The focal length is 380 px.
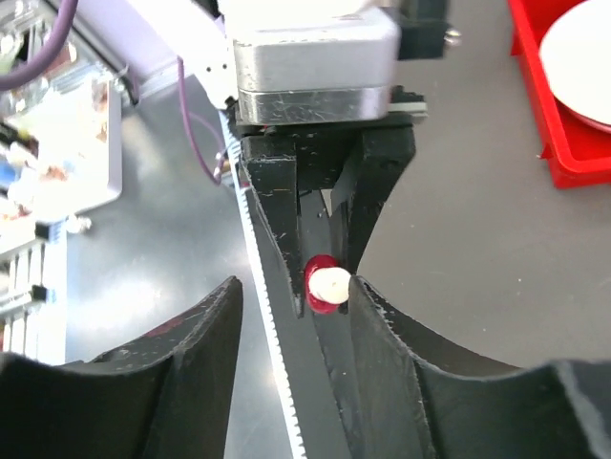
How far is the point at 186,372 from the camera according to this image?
0.07 m

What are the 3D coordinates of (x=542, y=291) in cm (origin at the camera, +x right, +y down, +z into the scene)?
(27.4, 6.7, 42.7)

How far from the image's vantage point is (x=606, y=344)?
15.44 inches

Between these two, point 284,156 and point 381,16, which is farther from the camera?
point 284,156

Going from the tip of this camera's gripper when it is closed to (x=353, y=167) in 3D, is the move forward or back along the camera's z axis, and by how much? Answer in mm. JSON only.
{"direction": "forward", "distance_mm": 20}

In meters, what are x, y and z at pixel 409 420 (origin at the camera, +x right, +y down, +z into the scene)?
(0.019, 0.034, 0.067)

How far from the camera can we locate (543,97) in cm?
42.7

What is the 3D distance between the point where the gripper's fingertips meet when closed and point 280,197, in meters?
0.04

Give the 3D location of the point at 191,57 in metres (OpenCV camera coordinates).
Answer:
(-0.131, -0.200, 0.426)

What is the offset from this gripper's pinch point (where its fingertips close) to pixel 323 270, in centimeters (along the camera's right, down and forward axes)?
(1.2, -0.2, 3.1)

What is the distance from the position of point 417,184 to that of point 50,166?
65.5 cm

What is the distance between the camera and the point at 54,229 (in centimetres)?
68.9

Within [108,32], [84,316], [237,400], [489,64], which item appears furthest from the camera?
[108,32]

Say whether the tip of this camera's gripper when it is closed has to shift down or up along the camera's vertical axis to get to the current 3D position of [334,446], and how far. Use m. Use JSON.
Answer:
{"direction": "down", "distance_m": 0.227}

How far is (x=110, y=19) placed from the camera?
0.66 metres

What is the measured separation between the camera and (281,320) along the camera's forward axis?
1.644 ft

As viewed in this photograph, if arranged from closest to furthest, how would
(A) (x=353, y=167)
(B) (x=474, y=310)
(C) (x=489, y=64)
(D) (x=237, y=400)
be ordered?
(A) (x=353, y=167) < (B) (x=474, y=310) < (D) (x=237, y=400) < (C) (x=489, y=64)

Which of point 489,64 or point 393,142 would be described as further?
point 489,64

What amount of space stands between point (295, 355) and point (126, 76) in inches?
24.95

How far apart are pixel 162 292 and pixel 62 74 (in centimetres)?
58.7

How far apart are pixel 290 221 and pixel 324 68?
9.7 centimetres

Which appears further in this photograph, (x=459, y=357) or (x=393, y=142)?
(x=393, y=142)

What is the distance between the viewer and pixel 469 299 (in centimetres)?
44.7

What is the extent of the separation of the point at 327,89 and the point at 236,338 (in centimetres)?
8.8

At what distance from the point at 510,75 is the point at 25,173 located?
2.878 feet

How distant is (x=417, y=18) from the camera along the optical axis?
0.09 meters

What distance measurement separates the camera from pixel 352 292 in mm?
140
